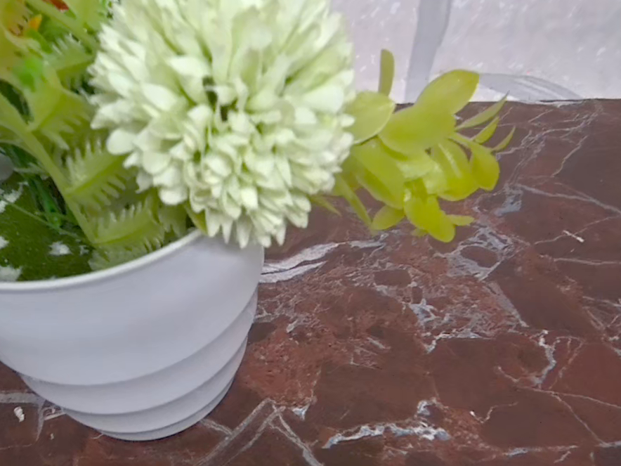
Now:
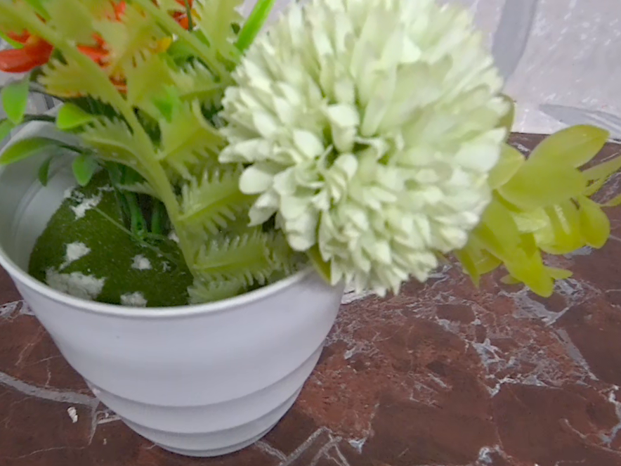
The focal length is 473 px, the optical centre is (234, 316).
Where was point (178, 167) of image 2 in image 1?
[53, 138]
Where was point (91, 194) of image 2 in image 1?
[11, 189]
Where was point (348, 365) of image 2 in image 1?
[290, 337]
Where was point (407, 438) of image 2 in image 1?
[348, 400]
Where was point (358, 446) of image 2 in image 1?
[301, 413]
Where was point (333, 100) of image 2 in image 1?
[179, 53]
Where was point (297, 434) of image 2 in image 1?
[242, 409]
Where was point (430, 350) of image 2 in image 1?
[369, 315]
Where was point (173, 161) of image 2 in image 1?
[47, 132]
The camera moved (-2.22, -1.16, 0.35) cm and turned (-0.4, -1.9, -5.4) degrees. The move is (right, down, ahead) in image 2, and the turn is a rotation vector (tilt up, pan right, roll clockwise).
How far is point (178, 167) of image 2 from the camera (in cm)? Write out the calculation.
In image 1: (53, 138)
Lens distortion: small, but non-square pixels can throw off triangulation
Depth ≈ 10.8 cm
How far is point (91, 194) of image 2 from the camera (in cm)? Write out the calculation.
In image 1: (11, 189)
Lens distortion: small, but non-square pixels can throw off triangulation
Depth ≈ 19.8 cm
